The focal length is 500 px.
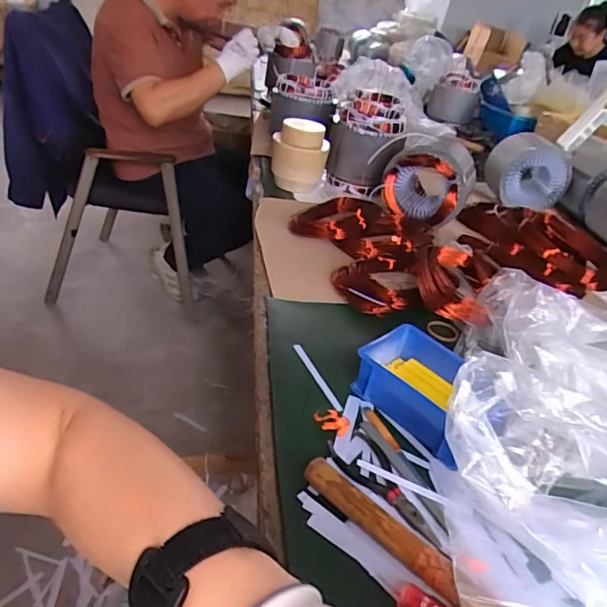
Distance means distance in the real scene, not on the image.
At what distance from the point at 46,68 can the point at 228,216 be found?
0.754 meters

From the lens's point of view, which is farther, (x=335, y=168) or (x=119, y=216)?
(x=119, y=216)

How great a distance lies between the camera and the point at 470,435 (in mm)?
429

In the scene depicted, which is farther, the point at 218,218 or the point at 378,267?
the point at 218,218

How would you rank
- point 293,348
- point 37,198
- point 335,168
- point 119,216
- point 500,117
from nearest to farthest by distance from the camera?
point 293,348 → point 335,168 → point 37,198 → point 500,117 → point 119,216

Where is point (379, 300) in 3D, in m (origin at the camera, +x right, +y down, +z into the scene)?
(0.109, -0.005, 0.719)

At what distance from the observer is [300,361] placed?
0.595m

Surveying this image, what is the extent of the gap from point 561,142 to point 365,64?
779mm

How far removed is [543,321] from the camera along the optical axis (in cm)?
54.8

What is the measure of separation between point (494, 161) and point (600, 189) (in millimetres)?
278

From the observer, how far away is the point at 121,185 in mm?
1736

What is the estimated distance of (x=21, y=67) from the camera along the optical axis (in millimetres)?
1567

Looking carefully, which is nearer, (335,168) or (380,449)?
(380,449)

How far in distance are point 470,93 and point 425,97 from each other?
0.166 metres

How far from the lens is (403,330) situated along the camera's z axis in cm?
59.3

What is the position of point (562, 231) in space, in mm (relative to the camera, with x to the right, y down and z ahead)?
(513, -142, 998)

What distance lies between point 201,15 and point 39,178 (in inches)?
29.98

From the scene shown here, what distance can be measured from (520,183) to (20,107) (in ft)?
5.041

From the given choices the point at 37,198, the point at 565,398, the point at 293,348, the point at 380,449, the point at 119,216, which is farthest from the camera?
the point at 119,216

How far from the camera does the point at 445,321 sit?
70.8 cm

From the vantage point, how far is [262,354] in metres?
0.605

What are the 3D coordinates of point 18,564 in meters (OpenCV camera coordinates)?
(-0.631, 0.579, 1.117)

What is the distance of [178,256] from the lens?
1.927 metres
